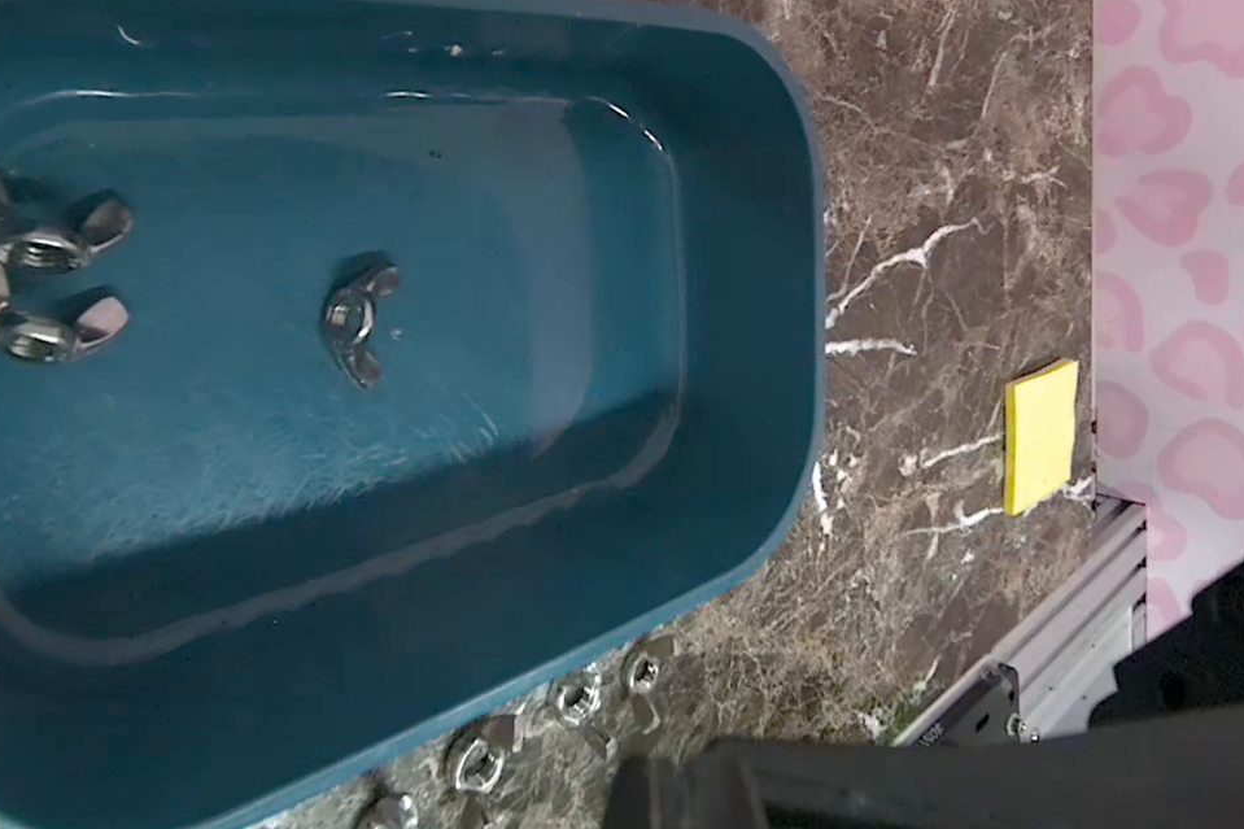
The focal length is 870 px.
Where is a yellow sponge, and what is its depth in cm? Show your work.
Position in the image: (1042, 393)
Endpoints: (1040, 501), (1041, 369)
Size in the image = sqrt((1041 - 1040)^2 + (501 - 369)^2) = 132 px
True size: about 8.0 cm
Distance = focal length * true size / size in the image = 870 * 8.0 / 132 = 52.7 cm
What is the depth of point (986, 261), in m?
0.49
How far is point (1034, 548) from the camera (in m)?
0.57
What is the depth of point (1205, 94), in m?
0.61
